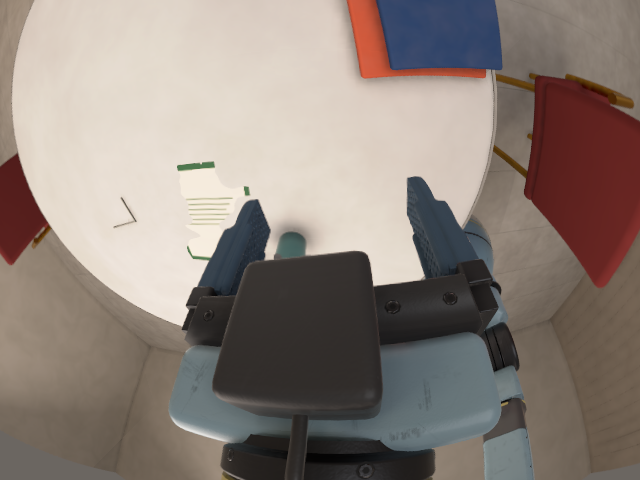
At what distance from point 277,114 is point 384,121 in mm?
180

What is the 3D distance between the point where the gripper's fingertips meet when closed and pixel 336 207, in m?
0.338

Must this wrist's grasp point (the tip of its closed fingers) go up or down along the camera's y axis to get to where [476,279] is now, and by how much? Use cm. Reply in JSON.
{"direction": "down", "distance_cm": 3.7}

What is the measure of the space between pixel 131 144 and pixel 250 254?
1.635 feet

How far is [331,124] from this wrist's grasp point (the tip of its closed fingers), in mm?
281

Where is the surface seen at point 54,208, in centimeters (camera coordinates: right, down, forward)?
(-97.0, -11.5, 50.5)

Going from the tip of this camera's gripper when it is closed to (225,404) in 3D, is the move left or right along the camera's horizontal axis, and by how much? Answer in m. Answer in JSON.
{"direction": "left", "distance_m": 0.034}

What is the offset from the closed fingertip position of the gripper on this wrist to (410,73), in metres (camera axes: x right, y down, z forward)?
(0.129, -0.231, 0.138)

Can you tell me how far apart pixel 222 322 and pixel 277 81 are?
382 mm

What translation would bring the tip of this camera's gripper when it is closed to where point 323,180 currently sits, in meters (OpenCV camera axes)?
(-0.002, -0.089, 0.295)

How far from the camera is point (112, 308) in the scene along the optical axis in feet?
8.707

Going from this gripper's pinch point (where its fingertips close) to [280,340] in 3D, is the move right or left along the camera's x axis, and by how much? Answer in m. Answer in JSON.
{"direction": "left", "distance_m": 0.016}

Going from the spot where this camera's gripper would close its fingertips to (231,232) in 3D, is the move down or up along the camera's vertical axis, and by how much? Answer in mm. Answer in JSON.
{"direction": "down", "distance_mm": 18}

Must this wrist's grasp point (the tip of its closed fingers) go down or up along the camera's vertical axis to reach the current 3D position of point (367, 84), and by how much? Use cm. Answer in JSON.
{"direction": "up", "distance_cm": 22.4}

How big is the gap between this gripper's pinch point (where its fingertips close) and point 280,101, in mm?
294

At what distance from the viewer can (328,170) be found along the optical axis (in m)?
0.437

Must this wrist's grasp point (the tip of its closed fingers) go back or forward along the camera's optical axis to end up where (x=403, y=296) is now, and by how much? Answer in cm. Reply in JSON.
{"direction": "back", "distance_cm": 8.8}

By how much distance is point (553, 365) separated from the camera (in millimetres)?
1933

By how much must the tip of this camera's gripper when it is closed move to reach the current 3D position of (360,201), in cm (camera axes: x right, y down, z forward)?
(7.2, -5.4, 32.2)

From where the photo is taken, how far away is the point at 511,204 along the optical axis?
1.273m
